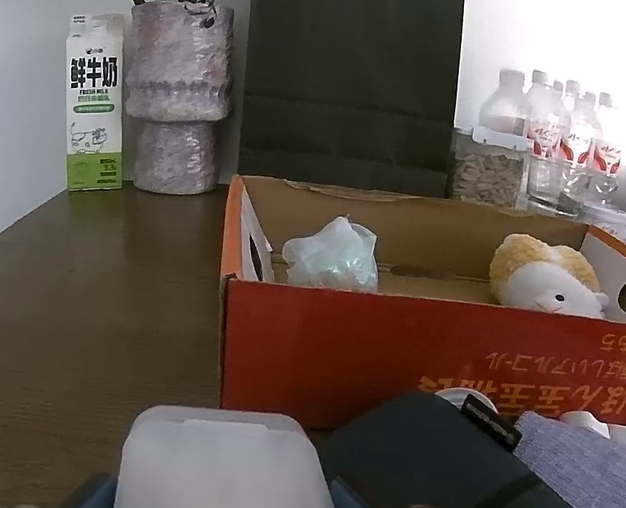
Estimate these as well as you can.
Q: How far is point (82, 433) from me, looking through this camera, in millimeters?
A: 220 millimeters
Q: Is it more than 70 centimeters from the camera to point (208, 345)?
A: no
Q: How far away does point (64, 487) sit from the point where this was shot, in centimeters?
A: 18.5 centimeters
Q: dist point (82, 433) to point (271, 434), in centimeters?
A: 12.5 centimeters
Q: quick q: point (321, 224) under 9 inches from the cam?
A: no
